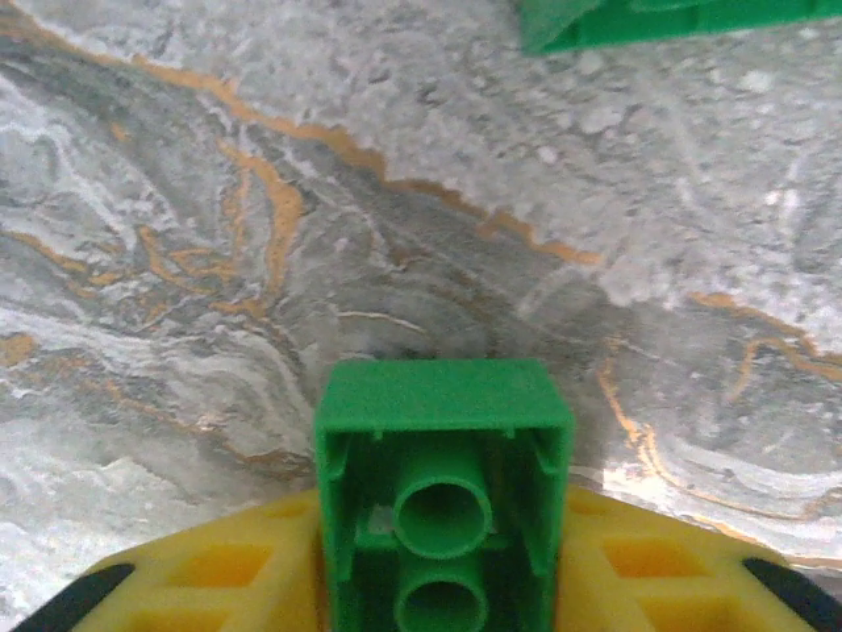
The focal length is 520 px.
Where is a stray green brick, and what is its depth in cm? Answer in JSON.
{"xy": [442, 454], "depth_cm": 7.0}
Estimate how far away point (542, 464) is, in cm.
6.7
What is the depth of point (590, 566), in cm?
6.2
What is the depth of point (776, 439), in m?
0.092
